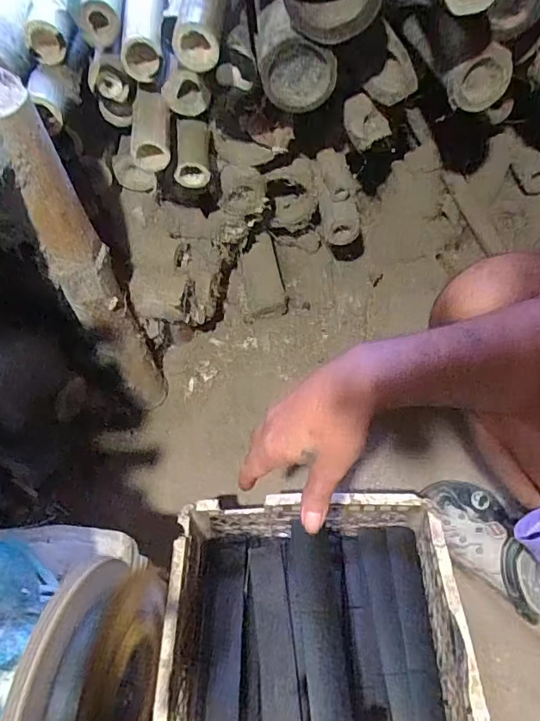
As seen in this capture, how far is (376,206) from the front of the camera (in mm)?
1007

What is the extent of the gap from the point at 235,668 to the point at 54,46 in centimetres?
73.4

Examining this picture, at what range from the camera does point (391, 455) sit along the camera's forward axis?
0.742m

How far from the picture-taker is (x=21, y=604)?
313 millimetres

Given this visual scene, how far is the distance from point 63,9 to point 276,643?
0.765 meters

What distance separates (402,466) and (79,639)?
1.820 ft

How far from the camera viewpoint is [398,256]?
987 mm

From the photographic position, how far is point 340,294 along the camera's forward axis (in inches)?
37.64

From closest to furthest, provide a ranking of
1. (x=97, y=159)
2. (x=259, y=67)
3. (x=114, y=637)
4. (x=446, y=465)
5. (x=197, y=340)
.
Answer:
(x=114, y=637), (x=259, y=67), (x=97, y=159), (x=446, y=465), (x=197, y=340)

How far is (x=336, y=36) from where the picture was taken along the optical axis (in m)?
0.546

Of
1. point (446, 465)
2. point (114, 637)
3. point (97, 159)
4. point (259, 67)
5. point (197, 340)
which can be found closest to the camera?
point (114, 637)

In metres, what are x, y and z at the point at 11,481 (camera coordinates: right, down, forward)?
(-0.358, 0.168, 0.674)

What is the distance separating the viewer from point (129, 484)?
0.764 meters

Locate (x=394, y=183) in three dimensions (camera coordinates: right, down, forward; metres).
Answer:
(0.246, -0.353, 0.972)

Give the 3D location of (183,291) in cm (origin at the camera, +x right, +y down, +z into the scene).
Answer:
(-12.9, -10.3, 72.6)

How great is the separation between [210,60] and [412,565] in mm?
621

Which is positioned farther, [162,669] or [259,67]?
[259,67]

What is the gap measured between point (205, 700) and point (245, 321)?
579mm

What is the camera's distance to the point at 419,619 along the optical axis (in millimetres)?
578

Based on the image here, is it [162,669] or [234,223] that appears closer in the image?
[162,669]

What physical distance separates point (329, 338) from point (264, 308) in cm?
13.0

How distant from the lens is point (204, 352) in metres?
0.881

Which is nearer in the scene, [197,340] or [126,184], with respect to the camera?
[126,184]
